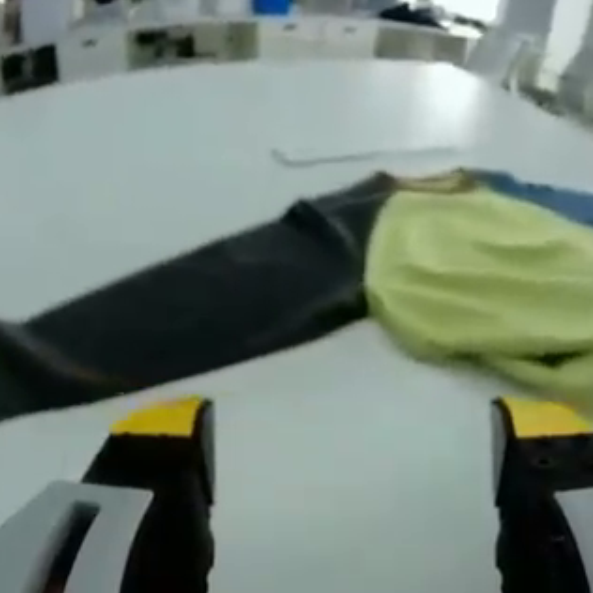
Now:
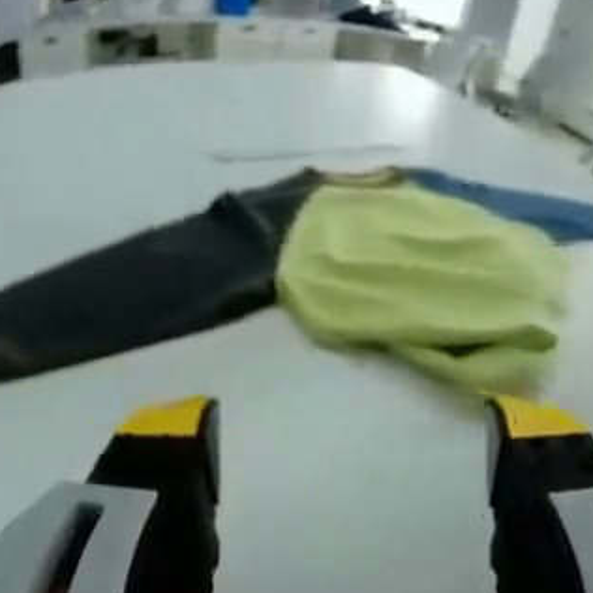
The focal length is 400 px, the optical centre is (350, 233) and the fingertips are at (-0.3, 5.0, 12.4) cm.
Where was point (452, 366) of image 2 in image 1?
[545, 376]
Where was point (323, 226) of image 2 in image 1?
[403, 233]
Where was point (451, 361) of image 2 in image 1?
[544, 371]
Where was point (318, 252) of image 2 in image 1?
[403, 261]
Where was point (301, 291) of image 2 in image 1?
[393, 303]
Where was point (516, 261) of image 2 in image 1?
out of view
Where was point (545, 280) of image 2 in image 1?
out of view
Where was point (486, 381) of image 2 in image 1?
[576, 390]
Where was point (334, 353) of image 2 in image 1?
[433, 366]
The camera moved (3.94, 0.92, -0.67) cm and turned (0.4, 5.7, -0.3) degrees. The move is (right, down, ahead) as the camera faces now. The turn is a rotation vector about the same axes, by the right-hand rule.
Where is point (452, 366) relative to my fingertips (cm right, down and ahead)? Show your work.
Match in image 1: (545, 376)
Lens distortion: too large to triangulate
Estimated depth: about 24.7 cm
Right of the camera: about 6.8 cm
Down from the camera: about 8.8 cm
From the fingertips = (right, down, depth) - fingertips = (6.8, 8.8, 24.7) - (-0.3, 5.0, 12.4) = (7.1, 3.8, 12.3) cm
Between the fingers? no
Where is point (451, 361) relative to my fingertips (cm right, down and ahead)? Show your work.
Match in image 1: (544, 371)
Lens distortion: too large to triangulate
Estimated depth: about 25.0 cm
Right of the camera: about 6.7 cm
Down from the camera: about 8.5 cm
From the fingertips = (right, down, depth) - fingertips = (6.7, 8.5, 25.0) - (-0.3, 5.0, 12.4) = (7.0, 3.5, 12.6) cm
Between the fingers? no
